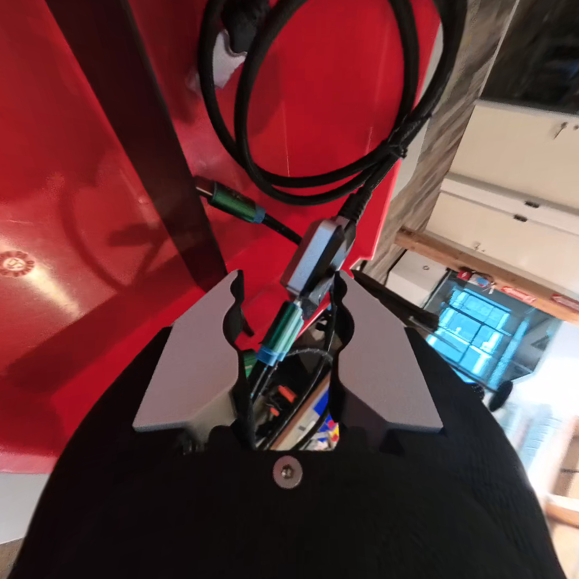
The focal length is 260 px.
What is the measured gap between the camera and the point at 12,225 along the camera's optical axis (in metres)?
0.126

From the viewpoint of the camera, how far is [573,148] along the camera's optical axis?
9.048ft

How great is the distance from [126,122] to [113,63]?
1.05 inches

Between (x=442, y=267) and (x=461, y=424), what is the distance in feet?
15.638

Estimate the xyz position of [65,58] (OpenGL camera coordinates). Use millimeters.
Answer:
(-97, 100, -113)

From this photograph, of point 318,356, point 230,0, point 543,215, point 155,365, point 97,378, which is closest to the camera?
point 155,365

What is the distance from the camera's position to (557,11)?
229.9cm

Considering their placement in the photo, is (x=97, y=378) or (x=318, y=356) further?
(x=318, y=356)

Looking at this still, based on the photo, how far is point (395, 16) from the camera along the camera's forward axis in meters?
0.127

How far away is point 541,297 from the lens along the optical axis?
8.769 ft

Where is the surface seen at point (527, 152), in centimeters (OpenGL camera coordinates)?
(279.5, 160.3, -303.3)

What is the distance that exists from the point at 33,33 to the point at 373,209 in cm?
21.1

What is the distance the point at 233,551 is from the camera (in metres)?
0.040

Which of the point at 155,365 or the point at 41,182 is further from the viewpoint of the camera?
the point at 41,182

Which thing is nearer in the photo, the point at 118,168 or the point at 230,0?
the point at 230,0

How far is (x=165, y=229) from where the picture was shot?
0.604 ft

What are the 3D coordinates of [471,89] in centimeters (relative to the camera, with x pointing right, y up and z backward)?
(190.4, 208.1, -271.9)

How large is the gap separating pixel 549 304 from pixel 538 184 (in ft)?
5.202

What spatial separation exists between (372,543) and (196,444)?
0.045 metres

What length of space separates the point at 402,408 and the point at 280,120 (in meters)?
0.227

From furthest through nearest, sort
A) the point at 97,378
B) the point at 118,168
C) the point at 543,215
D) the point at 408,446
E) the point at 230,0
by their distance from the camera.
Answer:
the point at 543,215
the point at 97,378
the point at 118,168
the point at 230,0
the point at 408,446

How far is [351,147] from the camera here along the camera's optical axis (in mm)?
195

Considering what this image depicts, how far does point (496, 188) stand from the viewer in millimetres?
3508
